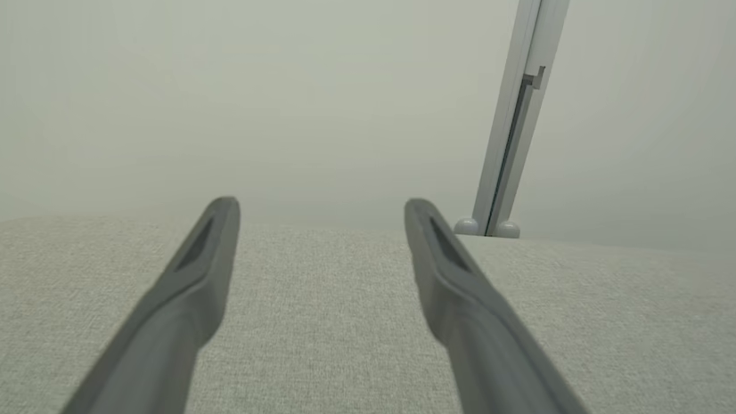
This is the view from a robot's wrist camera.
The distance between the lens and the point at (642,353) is 0.31 m.
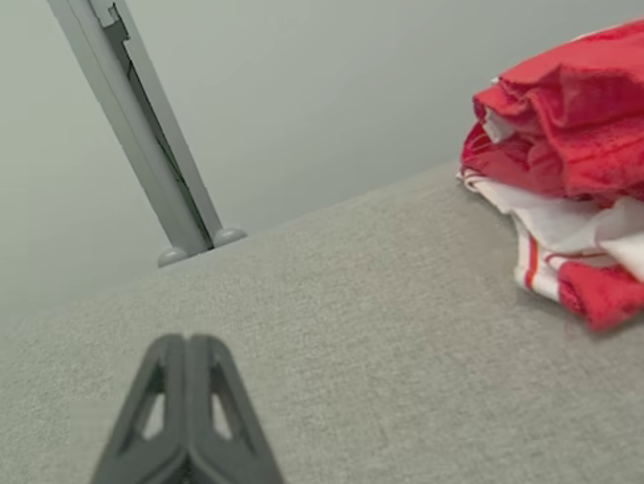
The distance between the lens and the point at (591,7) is 0.68 m.
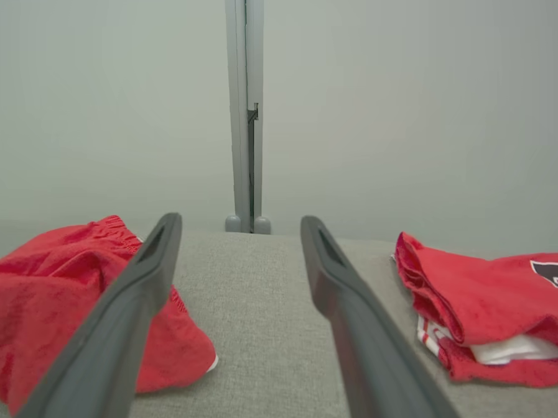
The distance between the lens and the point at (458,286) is 0.28 m.
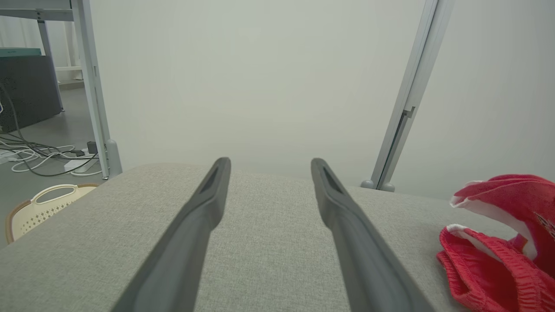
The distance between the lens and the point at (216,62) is 0.65 m.
